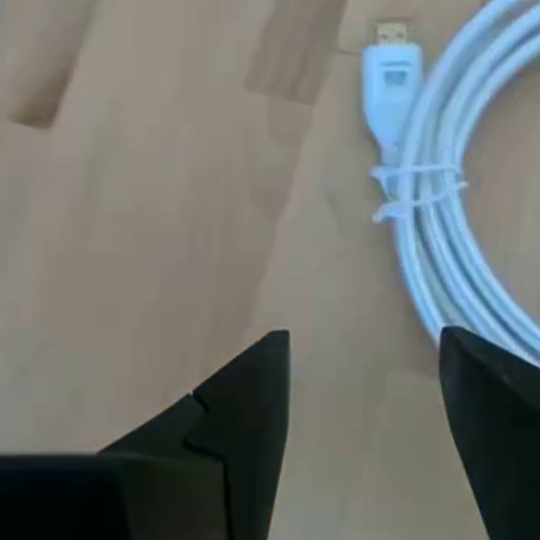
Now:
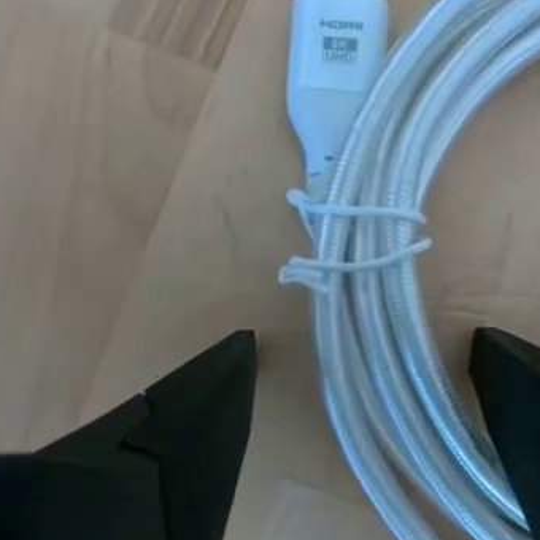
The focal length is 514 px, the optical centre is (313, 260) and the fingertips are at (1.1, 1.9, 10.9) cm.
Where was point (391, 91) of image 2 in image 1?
[434, 91]
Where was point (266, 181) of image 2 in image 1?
[354, 171]
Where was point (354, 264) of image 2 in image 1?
[421, 201]
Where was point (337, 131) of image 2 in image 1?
[399, 127]
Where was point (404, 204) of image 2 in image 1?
[447, 161]
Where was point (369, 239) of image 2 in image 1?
[428, 185]
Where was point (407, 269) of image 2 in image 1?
[455, 201]
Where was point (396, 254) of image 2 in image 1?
[446, 192]
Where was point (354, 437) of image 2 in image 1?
[433, 314]
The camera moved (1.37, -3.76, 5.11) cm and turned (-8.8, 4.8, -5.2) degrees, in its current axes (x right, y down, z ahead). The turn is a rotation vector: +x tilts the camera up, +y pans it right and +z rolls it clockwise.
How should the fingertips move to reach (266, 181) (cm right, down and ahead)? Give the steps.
In image 1: (354, 171)
Lens distortion: small
Without the rotation = (354, 171) rotated by (8.8, -4.8, 5.2) degrees = (323, 90)
Shift in y = 90 - 181 = -91 px
Pixels from centre = 90 - 260 = -170 px
Depth = (focal length × move down - pixels from centre × move ahead) / shift = (514 × (-3.76) - (-170) × 5.11) / (-91) = (-1932.64 - (-868.7)) / (-91) = -1063.94 / (-91) = 11.7 cm
Right of the camera = (x - centre x) × depth / focal length = (266 - 313) × 11.7 / 514 = -1.1 cm
Down from the camera = (y - centre y) × depth / focal length = (181 - 260) × 11.7 / 514 = -1.8 cm
From the fingertips = (right, down, depth) - fingertips = (-1.1, -1.8, 11.7) - (1.1, 1.9, 10.9) = (-2.2, -3.7, 0.8) cm
Between the fingers? no
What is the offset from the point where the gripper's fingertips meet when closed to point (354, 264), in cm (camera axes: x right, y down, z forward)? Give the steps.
In image 1: (421, 201)
Lens distortion: small
Without the rotation = (421, 201) rotated by (8.8, -4.8, 5.2) degrees = (388, 129)
Shift in y = 129 - 264 = -135 px
Pixels from centre = 129 - 260 = -131 px
Depth = (focal length × move down - pixels from centre × move ahead) / shift = (514 × (-3.76) - (-131) × 5.11) / (-135) = (-1932.64 - (-669.41)) / (-135) = -1263.23 / (-135) = 9.4 cm
Right of the camera = (x - centre x) × depth / focal length = (354 - 313) × 9.4 / 514 = 0.7 cm
Down from the camera = (y - centre y) × depth / focal length = (264 - 260) × 9.4 / 514 = 0.1 cm
From the fingertips = (right, down, depth) - fingertips = (0.7, 0.1, 9.4) - (1.1, 1.9, 10.9) = (-0.4, -1.8, -1.5) cm
Between the fingers? no
